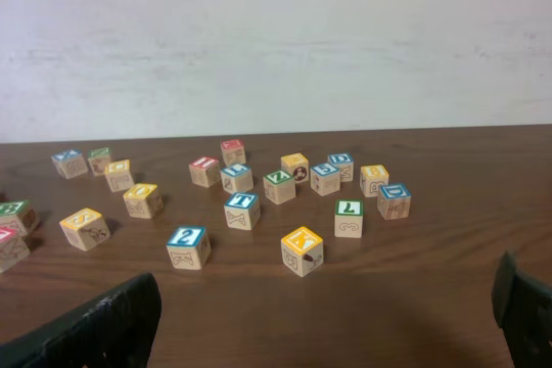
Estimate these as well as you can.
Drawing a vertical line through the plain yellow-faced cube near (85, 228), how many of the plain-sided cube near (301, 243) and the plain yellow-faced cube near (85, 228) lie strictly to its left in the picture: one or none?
none
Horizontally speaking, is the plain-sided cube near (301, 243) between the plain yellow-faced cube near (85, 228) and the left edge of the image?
no
